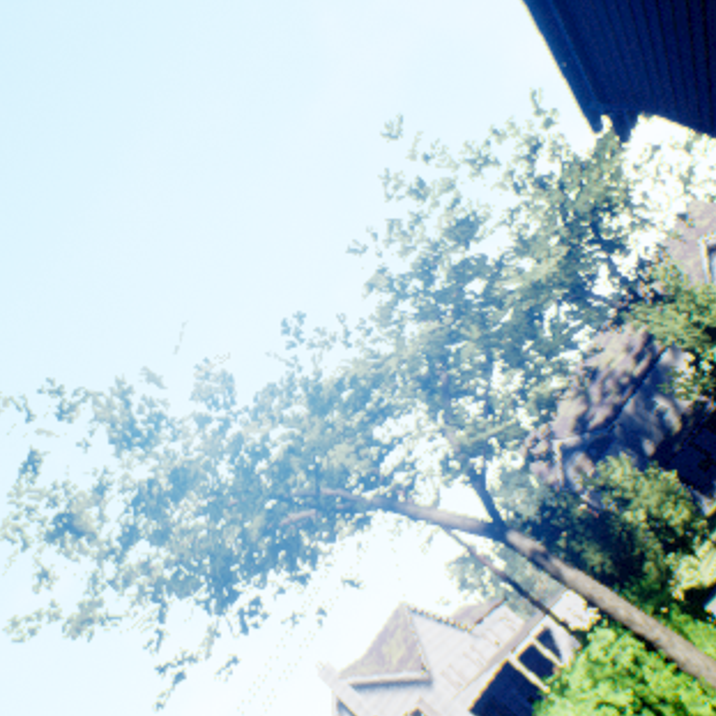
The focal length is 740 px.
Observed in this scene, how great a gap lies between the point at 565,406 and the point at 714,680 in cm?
4157

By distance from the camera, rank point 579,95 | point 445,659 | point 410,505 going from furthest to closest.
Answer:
1. point 445,659
2. point 410,505
3. point 579,95

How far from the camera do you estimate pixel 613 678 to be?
14.2m

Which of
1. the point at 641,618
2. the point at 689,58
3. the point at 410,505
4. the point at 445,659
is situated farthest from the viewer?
the point at 445,659

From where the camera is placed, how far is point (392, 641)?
185ft

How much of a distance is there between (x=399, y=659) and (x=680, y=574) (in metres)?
21.4

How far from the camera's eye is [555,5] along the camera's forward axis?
368 inches

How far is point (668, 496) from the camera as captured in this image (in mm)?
33445

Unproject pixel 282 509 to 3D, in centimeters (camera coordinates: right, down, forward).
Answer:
(-222, 409, 2027)

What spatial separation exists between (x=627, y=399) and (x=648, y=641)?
3669 centimetres

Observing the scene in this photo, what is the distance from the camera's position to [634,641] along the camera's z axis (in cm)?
1561

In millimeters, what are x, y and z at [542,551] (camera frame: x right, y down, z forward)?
(3673, 4012, 16708)

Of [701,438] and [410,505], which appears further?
[701,438]

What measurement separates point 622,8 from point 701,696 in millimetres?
12086

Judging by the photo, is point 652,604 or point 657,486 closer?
point 652,604

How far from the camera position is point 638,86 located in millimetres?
11327

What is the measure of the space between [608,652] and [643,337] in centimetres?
4065

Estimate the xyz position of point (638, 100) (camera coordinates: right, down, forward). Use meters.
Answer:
(4.15, -3.98, 11.97)

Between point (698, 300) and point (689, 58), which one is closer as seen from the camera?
point (689, 58)

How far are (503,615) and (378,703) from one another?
1857 centimetres

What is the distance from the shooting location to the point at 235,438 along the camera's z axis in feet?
51.4

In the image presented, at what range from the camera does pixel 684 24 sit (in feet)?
28.0

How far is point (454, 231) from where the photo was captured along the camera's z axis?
20.8m
